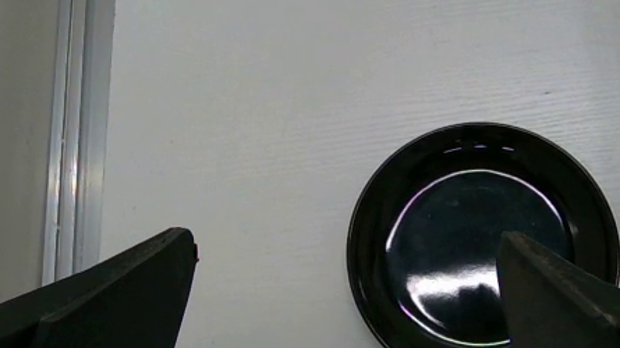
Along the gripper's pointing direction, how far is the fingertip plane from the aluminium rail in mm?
282
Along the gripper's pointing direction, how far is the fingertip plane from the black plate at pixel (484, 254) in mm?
88
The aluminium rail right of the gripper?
Nope.
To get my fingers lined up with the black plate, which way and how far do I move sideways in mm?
76 right
